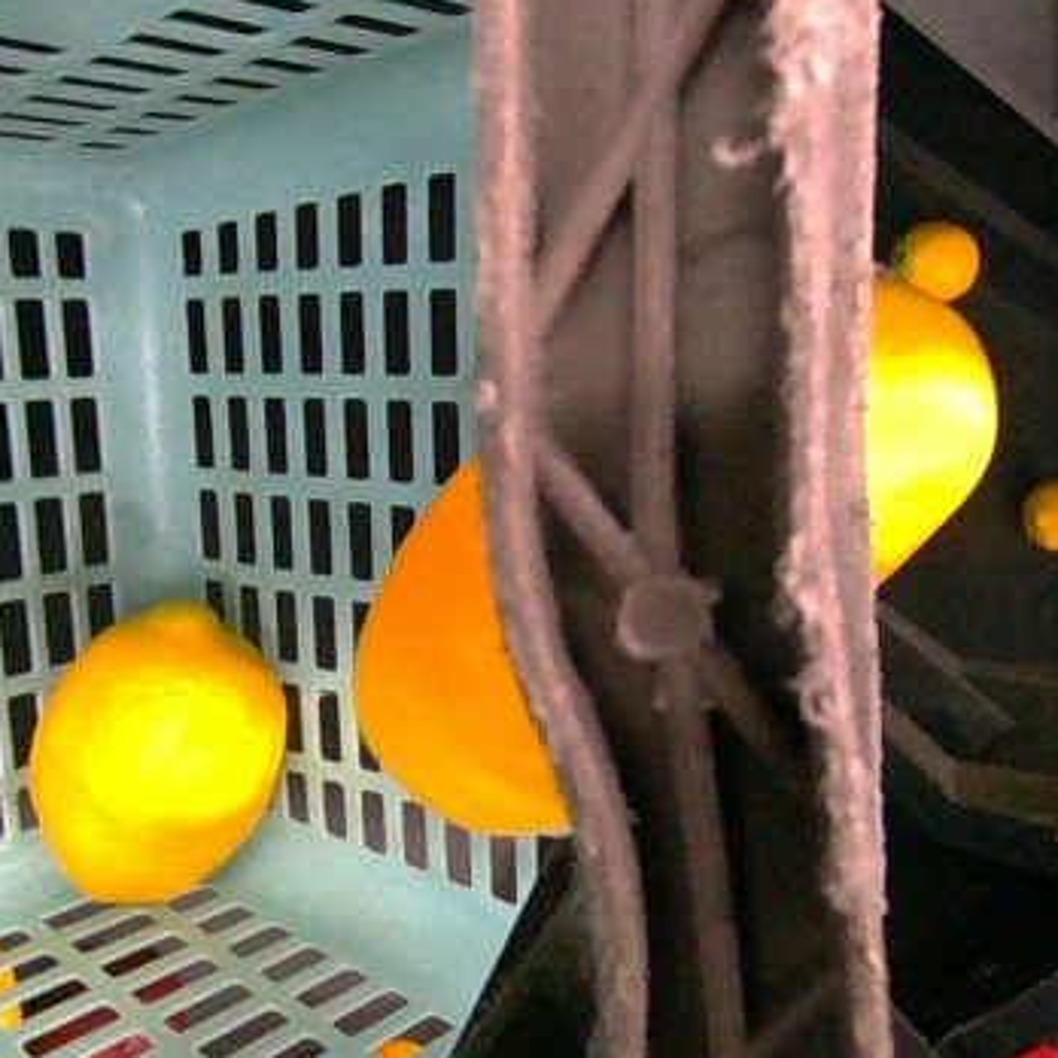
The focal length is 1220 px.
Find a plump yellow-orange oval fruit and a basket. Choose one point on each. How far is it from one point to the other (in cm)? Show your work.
Plump yellow-orange oval fruit: pixel (159, 737), depth ≈ 29.9 cm
Basket: pixel (13, 235), depth ≈ 30.6 cm
Offset in the image plane ≈ 13.2 cm
Depth offset = 30.6 - 29.9 = 0.7 cm
Total distance = √(offset in the image plane² + depth offset²) = √(13.2² + 0.7²) = 13.2 cm
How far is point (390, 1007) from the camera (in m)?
0.29
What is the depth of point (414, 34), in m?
0.24
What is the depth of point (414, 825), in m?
0.31
